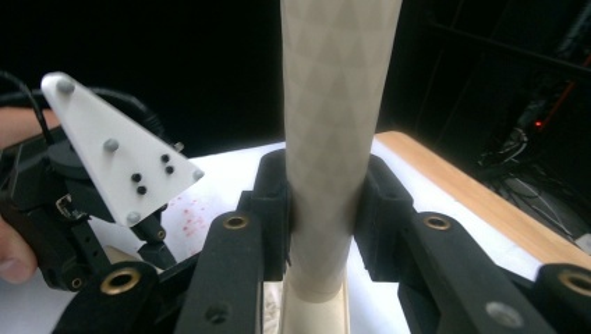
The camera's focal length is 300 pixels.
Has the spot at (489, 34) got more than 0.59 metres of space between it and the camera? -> yes
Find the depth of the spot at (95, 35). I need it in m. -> 0.482 metres
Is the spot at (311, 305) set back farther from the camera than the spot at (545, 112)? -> no
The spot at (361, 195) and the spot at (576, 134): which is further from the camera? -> the spot at (576, 134)
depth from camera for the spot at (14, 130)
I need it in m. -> 0.177 metres
